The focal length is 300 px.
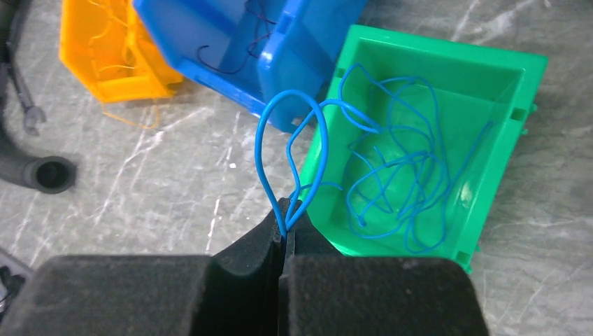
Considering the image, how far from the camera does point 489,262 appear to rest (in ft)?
0.792

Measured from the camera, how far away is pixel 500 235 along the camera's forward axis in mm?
239

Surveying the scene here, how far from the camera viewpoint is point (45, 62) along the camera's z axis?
489mm

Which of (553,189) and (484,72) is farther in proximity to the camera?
(553,189)

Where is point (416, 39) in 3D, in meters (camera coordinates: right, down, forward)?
(0.074, -0.082, 0.194)

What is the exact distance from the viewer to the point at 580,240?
0.722ft

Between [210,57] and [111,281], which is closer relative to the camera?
[111,281]

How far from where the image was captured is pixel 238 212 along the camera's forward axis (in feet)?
1.097

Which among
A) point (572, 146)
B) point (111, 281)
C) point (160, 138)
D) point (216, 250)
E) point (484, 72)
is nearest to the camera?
point (111, 281)

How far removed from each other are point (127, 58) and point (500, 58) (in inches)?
16.82

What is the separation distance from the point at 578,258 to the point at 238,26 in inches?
14.75

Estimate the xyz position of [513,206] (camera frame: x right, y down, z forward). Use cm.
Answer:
(16.7, 3.1, 23.6)

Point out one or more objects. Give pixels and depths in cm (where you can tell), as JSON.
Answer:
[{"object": "green bin", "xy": [433, 52], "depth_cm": 19.1}, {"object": "thin blue cable", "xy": [257, 143]}]

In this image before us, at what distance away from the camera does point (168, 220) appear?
374 mm

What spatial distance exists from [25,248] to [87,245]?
158 millimetres

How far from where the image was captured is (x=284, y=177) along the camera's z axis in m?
0.315

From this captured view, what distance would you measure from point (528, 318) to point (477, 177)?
5.13 inches

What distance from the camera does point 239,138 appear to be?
1.108 feet
